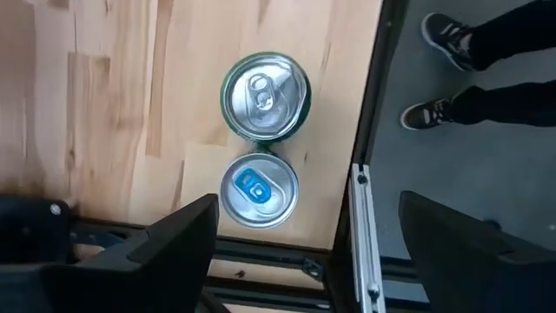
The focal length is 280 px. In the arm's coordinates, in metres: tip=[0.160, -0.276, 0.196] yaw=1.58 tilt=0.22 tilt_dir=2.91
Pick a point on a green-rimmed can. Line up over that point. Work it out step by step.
Green-rimmed can: pixel (264, 96)
Going straight down, the gripper lands at: (290, 172)
Gap right in the image ~ -0.016 m
Gap up in the image ~ 0.049 m
Image right, in the arm's axes = (cos(yaw), sin(yaw)) = (cos(1.58), sin(1.58)) = (-0.009, 1.000)
Image up, in the arm's axes = (-sin(yaw), cos(yaw)) = (-1.000, -0.009)
Move = gap right * image right + gap up * image up = -0.016 * (-0.009, 1.000) + 0.049 * (-1.000, -0.009) = (-0.049, -0.016) m
Goal = tip + move = (0.160, -0.276) + (-0.049, -0.016) = (0.111, -0.292) m
Distance to move = sqrt((-0.049)**2 + (-0.016)**2) = 0.052 m
Lined up already (within 0.02 m)? 0.052 >= 0.02, so no
